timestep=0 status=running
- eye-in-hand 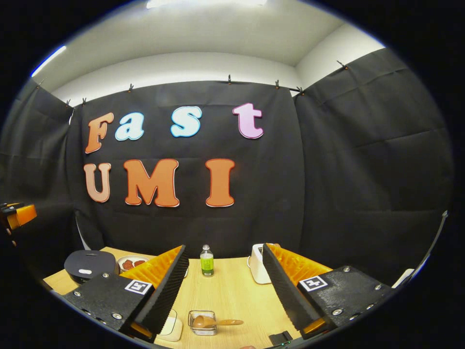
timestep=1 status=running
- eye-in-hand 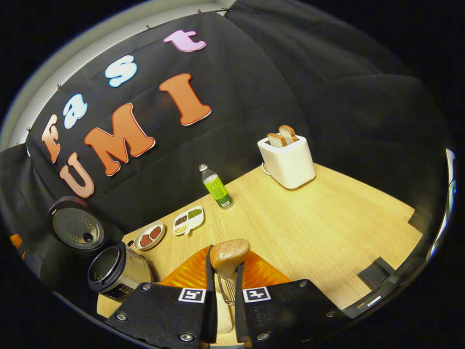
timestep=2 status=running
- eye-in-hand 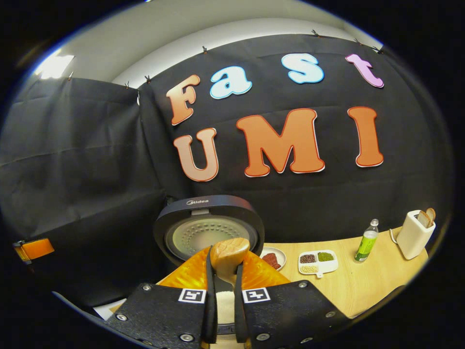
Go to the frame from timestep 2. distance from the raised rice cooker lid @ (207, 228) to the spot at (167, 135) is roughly 87.5 cm
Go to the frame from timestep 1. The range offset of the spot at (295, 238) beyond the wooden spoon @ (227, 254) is 21.9 cm.
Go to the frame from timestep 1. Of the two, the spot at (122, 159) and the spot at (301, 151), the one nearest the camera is the spot at (301, 151).
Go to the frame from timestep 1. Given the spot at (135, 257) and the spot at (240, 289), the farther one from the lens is the spot at (135, 257).
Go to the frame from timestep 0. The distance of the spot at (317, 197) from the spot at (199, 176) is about 73.3 cm.
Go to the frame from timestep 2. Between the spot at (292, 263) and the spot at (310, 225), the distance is 23.4 cm.
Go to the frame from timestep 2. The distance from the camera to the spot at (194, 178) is 88.5 cm.
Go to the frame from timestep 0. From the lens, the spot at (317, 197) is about 84.4 cm away.
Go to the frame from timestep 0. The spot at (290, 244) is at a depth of 91.8 cm.
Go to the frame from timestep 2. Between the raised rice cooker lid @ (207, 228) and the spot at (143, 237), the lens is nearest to the raised rice cooker lid @ (207, 228).
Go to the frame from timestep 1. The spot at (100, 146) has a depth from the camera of 59.5 cm.
